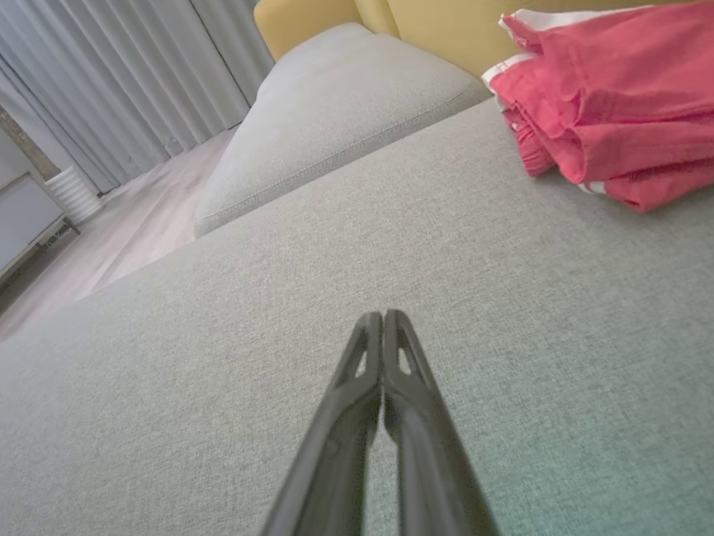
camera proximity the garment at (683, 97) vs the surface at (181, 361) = garment at (683, 97)
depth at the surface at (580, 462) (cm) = 13.6
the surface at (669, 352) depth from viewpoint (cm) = 14.8
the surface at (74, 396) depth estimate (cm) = 30.1
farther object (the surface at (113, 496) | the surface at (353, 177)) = surface at (353, 177)
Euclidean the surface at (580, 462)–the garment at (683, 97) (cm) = 17.9
